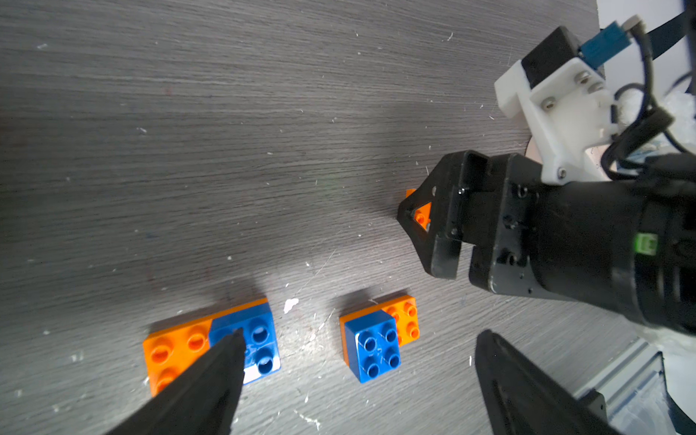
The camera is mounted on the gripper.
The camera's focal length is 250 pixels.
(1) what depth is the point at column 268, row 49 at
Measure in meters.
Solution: 0.171 meters
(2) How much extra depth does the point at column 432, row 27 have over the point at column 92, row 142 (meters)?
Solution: 0.098 meters
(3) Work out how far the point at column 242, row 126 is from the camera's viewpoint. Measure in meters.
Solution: 0.164 meters
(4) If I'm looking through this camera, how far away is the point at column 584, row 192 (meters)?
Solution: 0.103 meters
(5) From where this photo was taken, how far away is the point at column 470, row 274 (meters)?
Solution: 0.123 meters
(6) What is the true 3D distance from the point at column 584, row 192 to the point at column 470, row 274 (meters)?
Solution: 0.058 meters
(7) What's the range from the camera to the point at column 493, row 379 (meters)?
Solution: 0.082 meters
